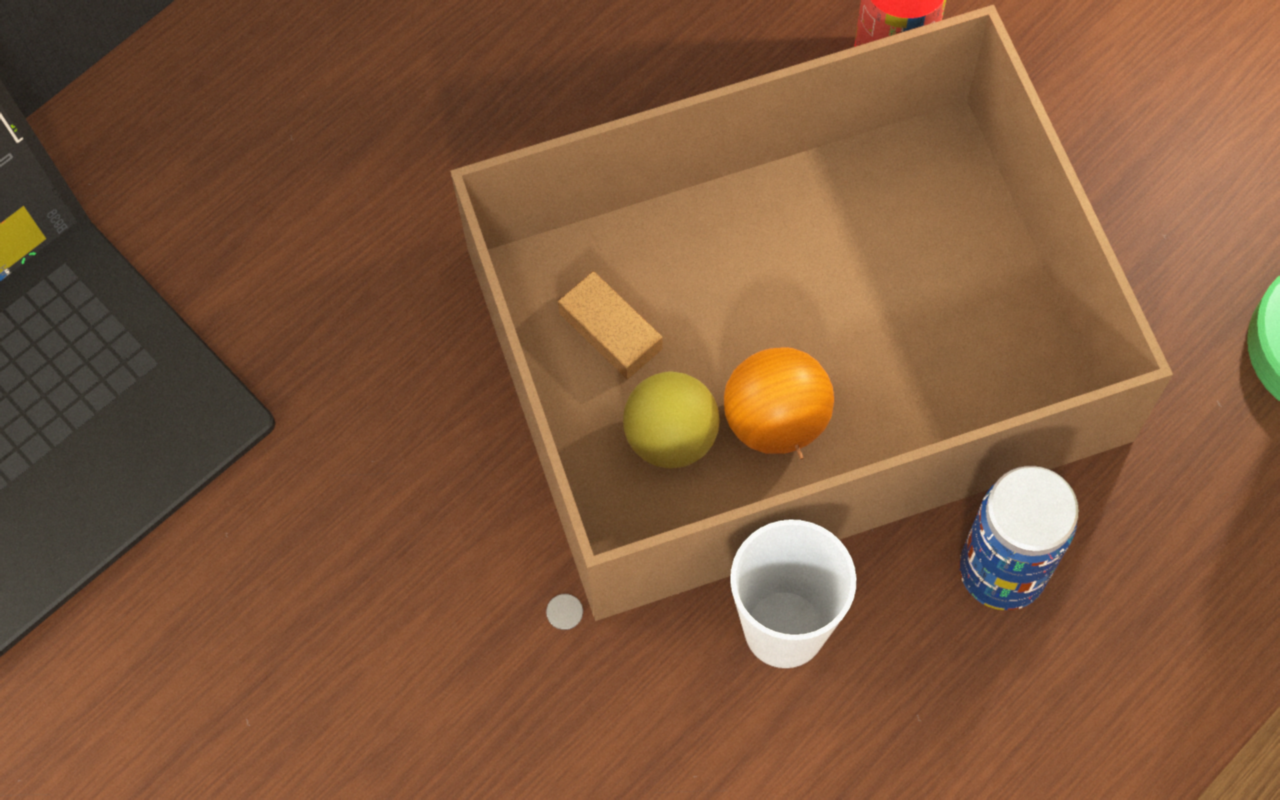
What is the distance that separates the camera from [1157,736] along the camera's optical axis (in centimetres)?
131.1

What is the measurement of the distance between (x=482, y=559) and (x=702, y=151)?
0.335m

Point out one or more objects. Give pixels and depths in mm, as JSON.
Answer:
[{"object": "coin", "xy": [564, 611], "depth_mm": 1350}, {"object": "jar", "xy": [1018, 537], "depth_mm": 1228}]

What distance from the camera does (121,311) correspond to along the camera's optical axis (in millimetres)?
1432

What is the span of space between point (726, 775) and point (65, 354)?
22.02 inches

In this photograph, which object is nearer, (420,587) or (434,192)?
(420,587)

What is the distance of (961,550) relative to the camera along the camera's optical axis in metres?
1.363

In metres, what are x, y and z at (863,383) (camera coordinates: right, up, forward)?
(0.159, 0.012, 1.409)

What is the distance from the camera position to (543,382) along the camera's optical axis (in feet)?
4.640

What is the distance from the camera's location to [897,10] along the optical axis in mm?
1387

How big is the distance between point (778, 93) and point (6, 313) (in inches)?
22.82

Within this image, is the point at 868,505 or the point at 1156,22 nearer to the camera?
the point at 868,505

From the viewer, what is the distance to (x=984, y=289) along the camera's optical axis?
1435 mm

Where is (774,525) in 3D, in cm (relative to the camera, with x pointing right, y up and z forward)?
(8.5, -8.0, 125.3)

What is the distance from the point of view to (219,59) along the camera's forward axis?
60.09 inches

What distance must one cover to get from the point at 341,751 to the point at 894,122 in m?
0.615

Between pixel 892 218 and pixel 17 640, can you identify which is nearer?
pixel 17 640

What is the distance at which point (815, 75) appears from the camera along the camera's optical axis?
1.384 meters
